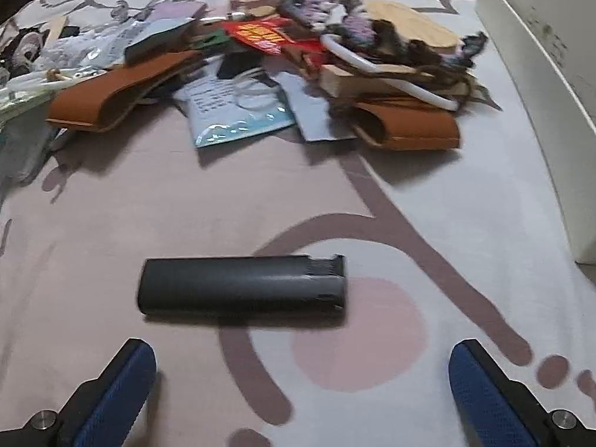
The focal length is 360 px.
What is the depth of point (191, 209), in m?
0.157
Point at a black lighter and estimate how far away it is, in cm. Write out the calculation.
Location: (243, 286)
Edge pixels: (241, 257), (241, 315)
Span in pixels = 315 - 257 = 58 px
Real span ≈ 2.1 cm
Distance from the camera = focal length · real span / span in pixels = 360 · 2.1 / 58 = 13.0 cm
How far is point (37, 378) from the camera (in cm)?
11.2
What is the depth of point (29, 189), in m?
0.181
